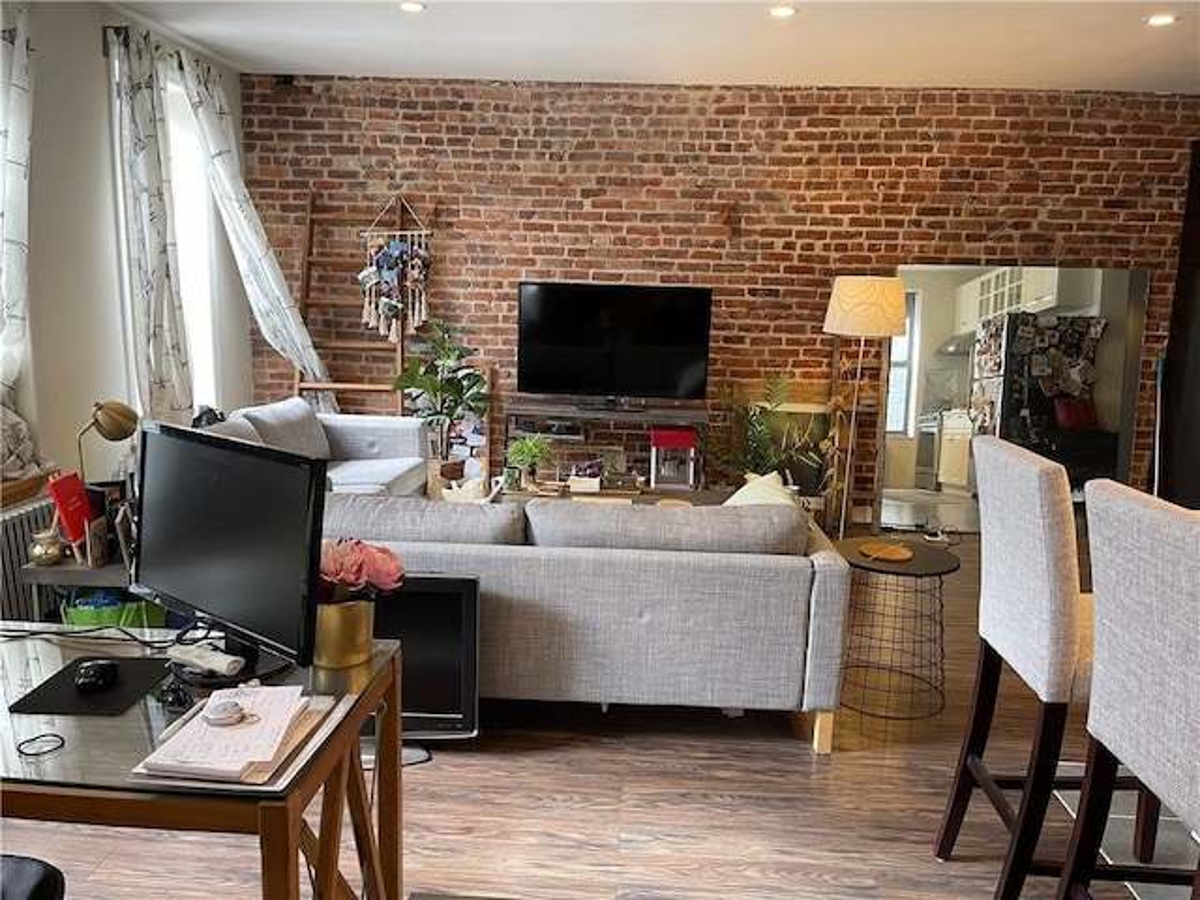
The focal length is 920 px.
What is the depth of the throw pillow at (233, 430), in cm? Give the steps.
Edge pixels: (205, 428), (261, 439)
Real size ~ 25.1 cm
Size in the image = sqrt((261 - 205)**2 + (439 - 428)**2) = 57 px
Depth = focal length * real size / size in the image = 920 * 25.1 / 57 = 405.1 cm
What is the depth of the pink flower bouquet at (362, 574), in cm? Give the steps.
Edge pixels: (319, 571), (405, 571)
Real size ~ 15.1 cm
Size in the image = 405 - 319 = 86 px
Depth = focal length * real size / size in the image = 920 * 15.1 / 86 = 161.5 cm
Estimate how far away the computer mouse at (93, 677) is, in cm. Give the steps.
Edge pixels: (74, 675), (118, 675)
Real size ~ 7.3 cm
Size in the image = 118 - 74 = 44 px
Depth = focal length * real size / size in the image = 920 * 7.3 / 44 = 152.6 cm
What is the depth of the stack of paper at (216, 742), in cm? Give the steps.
Edge pixels: (134, 772), (333, 700)
Real size ~ 30.0 cm
Size in the image = sqrt((333 - 134)**2 + (772 - 700)**2) = 212 px
Depth = focal length * real size / size in the image = 920 * 30.0 / 212 = 130.2 cm
